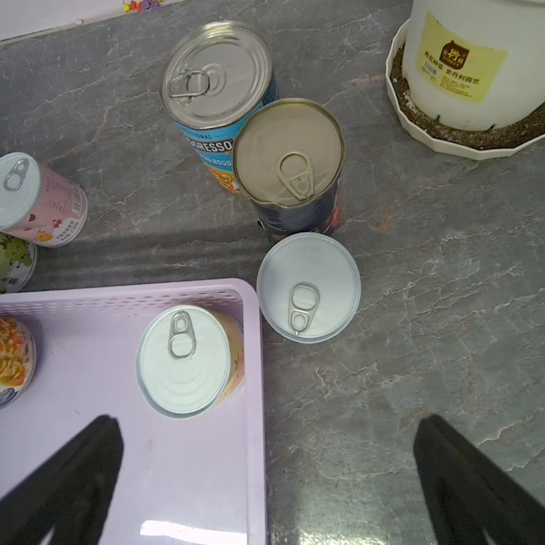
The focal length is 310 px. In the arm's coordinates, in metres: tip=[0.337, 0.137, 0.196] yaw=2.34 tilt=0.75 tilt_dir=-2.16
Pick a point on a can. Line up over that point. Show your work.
Can: at (217, 84)
Going straight down, the gripper lands at: (306, 382)
Offset right in the image: about -0.051 m
Offset up in the image: about 0.196 m
Image right, in the arm's axes = (cos(yaw), sin(yaw)) = (cos(2.34), sin(2.34)) = (-0.696, 0.718)
Image up, in the arm's axes = (-sin(yaw), cos(yaw)) = (-0.718, -0.696)
Move = offset right * image right + offset up * image up = -0.051 * (-0.696, 0.718) + 0.196 * (-0.718, -0.696) = (-0.105, -0.173) m
New position = tip + move = (0.337, 0.137) + (-0.105, -0.173) = (0.232, -0.036) m
Length of the move = sqrt((-0.105)^2 + (-0.173)^2) = 0.202 m
Lined up before the move (within 0.02 m)? 0.202 >= 0.02, so no
